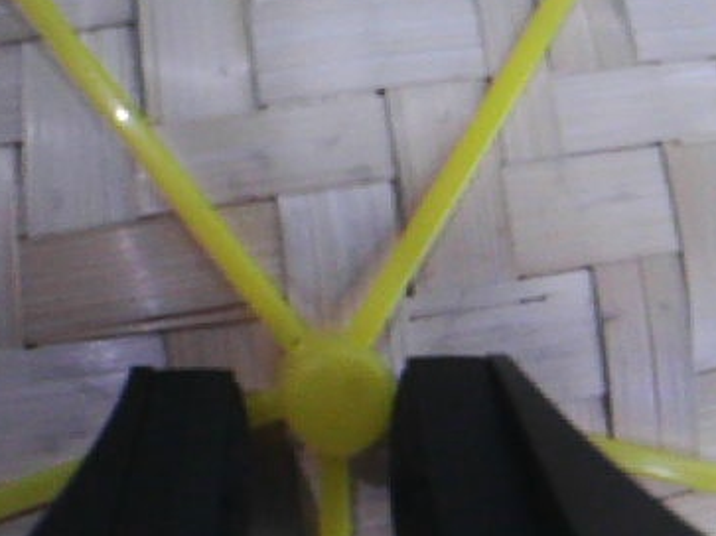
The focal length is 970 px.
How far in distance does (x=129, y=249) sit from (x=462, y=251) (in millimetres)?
46

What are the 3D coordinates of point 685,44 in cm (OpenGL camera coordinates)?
(5.0, 3.4, -15.0)

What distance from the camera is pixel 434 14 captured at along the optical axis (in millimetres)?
140

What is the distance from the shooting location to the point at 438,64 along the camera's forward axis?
5.46 inches

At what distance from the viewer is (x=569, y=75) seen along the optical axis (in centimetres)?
14.3

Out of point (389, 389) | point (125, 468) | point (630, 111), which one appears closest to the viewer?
point (125, 468)

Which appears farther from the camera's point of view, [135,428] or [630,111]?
[630,111]

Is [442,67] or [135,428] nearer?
[135,428]

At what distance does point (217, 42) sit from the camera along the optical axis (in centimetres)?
13.4

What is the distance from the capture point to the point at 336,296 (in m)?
0.13

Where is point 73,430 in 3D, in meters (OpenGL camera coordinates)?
(-0.038, -0.022, -0.130)

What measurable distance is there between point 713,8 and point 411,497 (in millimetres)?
94

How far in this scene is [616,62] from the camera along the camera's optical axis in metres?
0.15

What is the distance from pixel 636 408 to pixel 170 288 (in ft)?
0.22

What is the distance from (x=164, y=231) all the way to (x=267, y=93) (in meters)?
0.02

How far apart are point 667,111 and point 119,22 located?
8.2 centimetres

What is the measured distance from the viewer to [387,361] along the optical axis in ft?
0.43

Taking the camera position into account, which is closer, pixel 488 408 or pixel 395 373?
pixel 488 408

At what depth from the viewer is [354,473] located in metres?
0.13

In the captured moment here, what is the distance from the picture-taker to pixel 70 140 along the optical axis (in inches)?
5.16

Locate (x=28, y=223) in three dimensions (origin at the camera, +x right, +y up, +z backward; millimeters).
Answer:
(-45, 6, -131)

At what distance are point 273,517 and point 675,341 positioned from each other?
62mm

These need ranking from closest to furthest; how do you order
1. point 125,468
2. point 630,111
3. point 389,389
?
point 125,468 → point 389,389 → point 630,111
